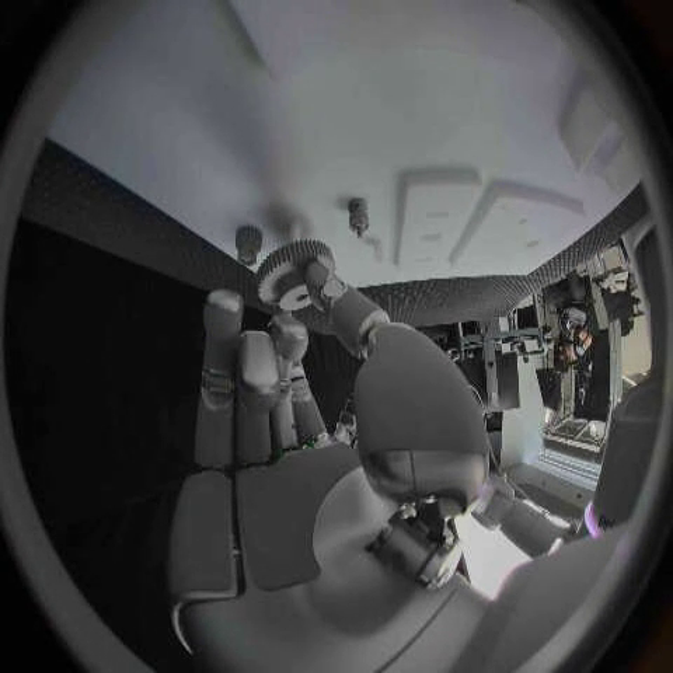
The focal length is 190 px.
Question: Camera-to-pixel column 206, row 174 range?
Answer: roughly 8.1 centimeters

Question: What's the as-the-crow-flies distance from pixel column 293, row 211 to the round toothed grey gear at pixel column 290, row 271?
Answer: roughly 3.8 centimeters

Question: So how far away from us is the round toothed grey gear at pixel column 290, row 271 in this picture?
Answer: roughly 11.9 centimeters

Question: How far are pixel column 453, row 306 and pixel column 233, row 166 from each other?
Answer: roughly 44.0 centimeters

